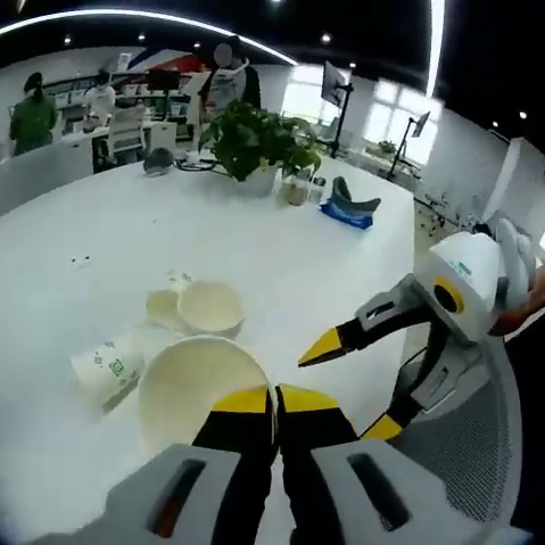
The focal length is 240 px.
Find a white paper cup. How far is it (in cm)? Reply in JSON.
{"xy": [208, 306], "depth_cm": 24.8}
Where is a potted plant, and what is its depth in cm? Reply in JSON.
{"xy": [254, 141], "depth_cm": 61.9}
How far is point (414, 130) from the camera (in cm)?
217.4
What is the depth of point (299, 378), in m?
0.31
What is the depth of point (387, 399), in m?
0.30
